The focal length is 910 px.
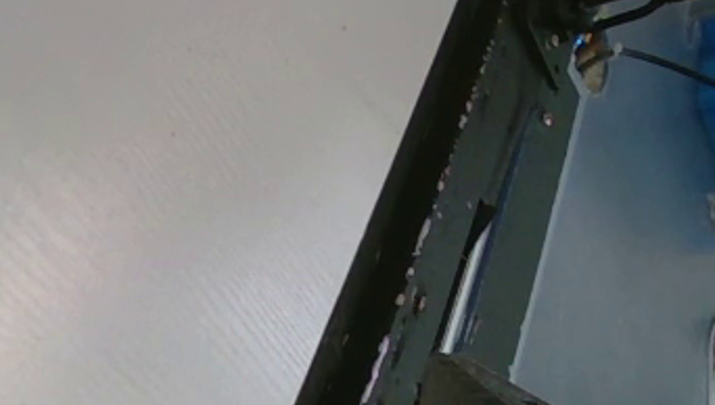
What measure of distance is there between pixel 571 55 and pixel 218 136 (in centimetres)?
41.3

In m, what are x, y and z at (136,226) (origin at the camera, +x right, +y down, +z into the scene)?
(-0.080, 0.008, 0.319)

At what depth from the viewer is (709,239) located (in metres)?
0.99

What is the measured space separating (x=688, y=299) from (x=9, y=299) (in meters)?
0.75

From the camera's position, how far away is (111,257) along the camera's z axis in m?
0.31

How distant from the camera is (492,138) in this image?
1.902 ft

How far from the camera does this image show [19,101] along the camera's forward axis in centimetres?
28.2

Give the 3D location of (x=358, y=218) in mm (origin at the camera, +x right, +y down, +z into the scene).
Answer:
(-2, 8, 449)

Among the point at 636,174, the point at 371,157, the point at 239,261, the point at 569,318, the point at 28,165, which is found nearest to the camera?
the point at 28,165

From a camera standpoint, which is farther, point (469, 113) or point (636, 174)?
point (636, 174)

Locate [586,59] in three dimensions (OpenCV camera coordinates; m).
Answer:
(0.164, -0.105, 0.731)

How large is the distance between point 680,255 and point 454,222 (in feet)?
1.45

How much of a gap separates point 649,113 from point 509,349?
380 millimetres

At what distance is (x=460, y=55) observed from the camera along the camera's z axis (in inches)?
22.73

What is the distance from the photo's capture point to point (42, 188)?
285 millimetres

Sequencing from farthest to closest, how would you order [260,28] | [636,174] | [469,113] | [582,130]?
[636,174], [582,130], [469,113], [260,28]

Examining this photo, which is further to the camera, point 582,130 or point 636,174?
point 636,174

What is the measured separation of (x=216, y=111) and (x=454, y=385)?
24.9 centimetres

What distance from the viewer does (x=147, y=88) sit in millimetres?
333

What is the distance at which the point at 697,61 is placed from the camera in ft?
3.37

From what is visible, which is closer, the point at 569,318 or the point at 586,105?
the point at 569,318

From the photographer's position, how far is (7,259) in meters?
0.27

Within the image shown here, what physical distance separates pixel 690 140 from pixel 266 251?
0.69 m
